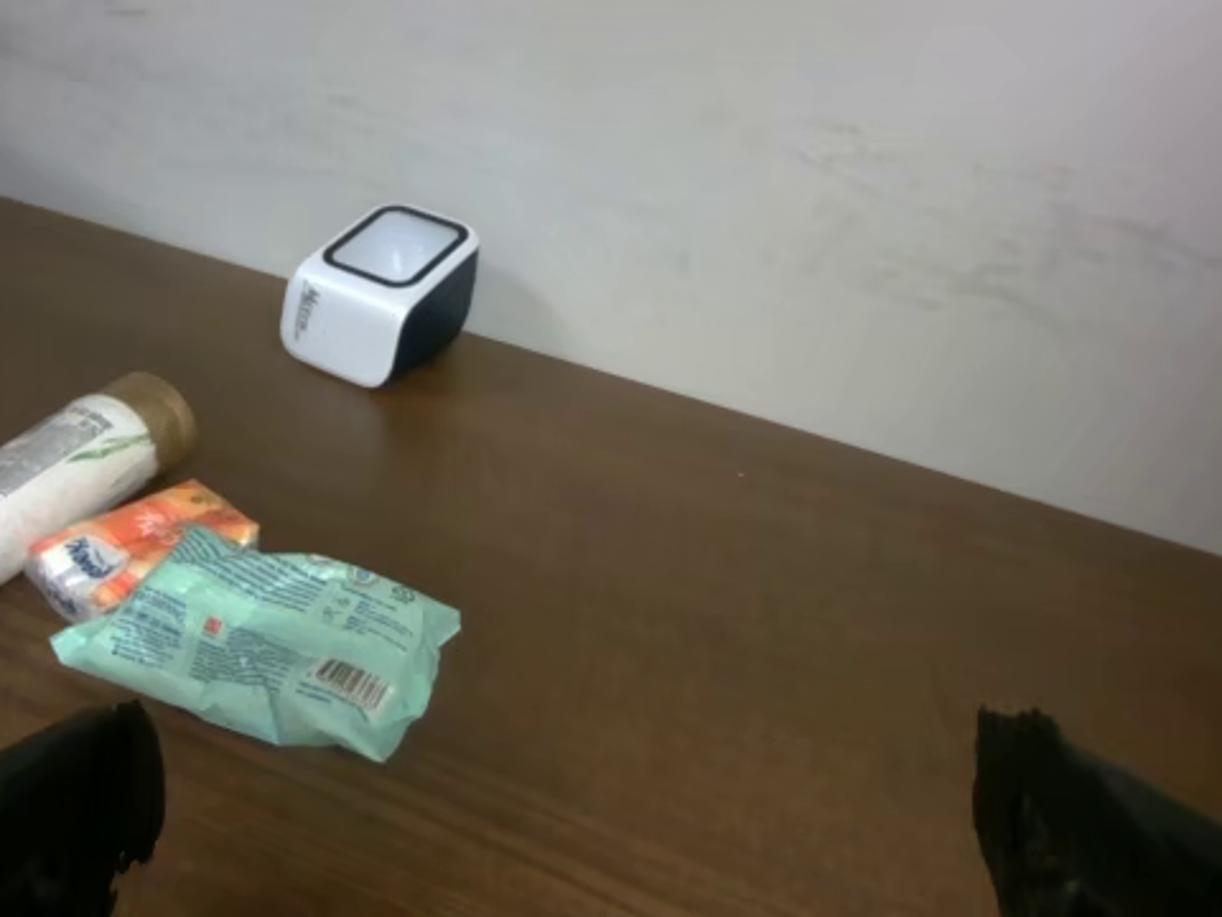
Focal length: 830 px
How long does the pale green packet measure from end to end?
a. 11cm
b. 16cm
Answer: a.
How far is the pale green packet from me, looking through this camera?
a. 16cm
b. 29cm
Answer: b.
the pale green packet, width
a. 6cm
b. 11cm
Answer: a.
